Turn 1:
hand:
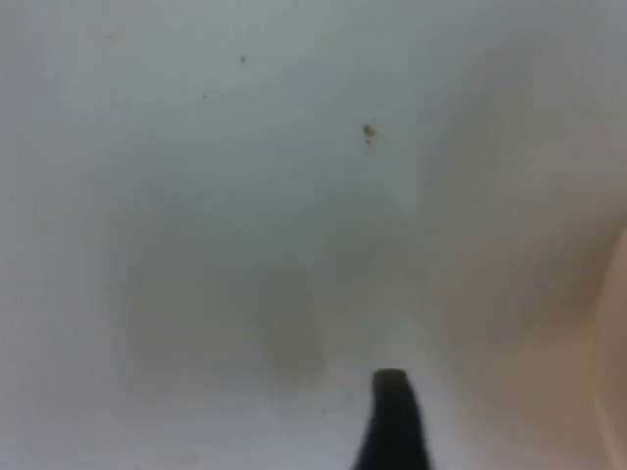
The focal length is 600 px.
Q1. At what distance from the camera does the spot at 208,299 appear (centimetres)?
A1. 12.9 cm

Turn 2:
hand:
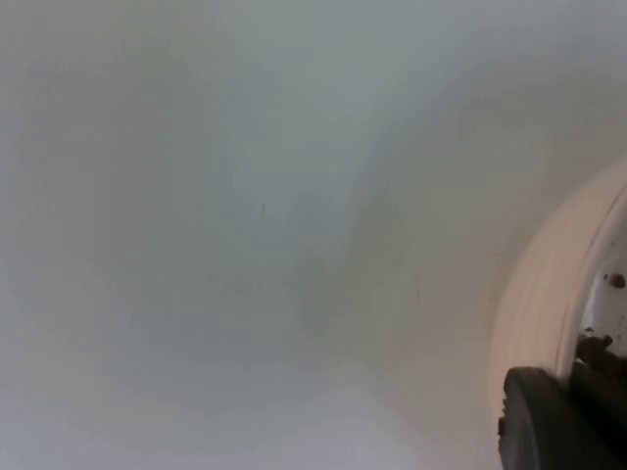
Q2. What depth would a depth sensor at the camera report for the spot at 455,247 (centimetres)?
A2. 19.3 cm

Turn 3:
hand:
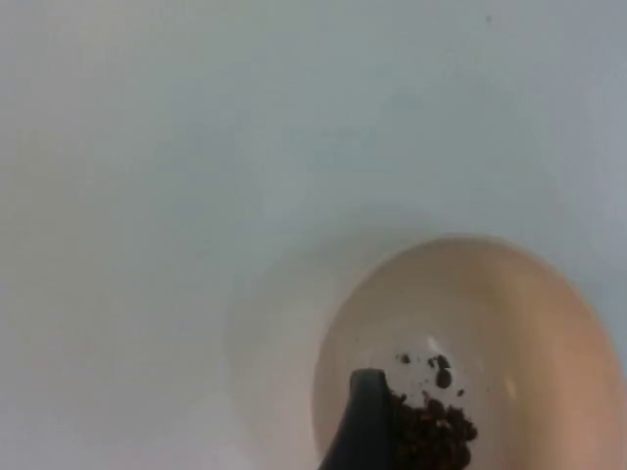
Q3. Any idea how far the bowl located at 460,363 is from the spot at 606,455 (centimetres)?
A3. 7.9 cm

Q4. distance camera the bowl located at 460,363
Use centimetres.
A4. 32.1 cm

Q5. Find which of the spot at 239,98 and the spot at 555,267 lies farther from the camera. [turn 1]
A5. the spot at 555,267

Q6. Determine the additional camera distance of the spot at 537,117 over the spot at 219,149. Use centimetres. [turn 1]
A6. 3.1 cm

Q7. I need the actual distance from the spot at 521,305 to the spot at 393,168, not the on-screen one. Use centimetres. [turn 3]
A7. 10.4 cm

